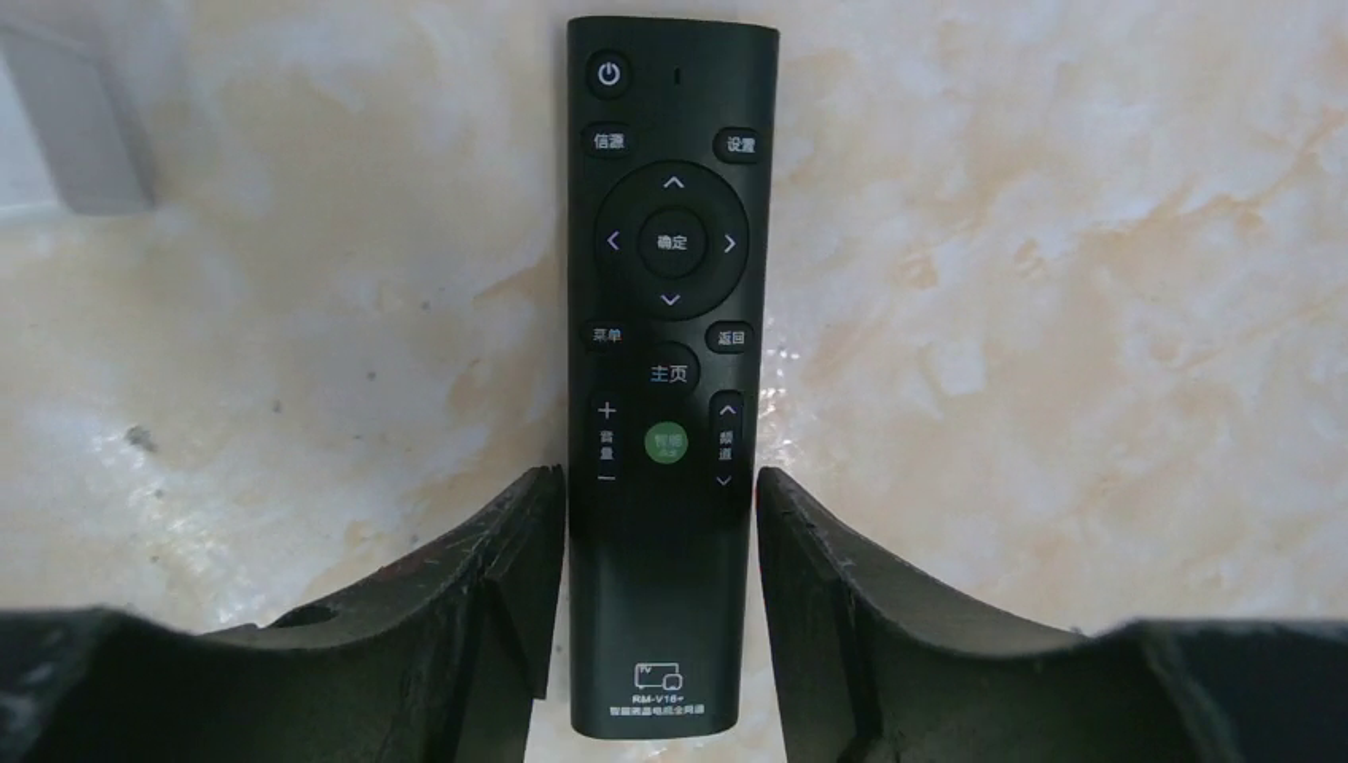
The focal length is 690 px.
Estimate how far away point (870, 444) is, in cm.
16.7
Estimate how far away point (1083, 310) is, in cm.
17.1
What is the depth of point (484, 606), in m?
0.085
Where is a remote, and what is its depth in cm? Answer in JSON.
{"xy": [671, 83], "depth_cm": 12.5}
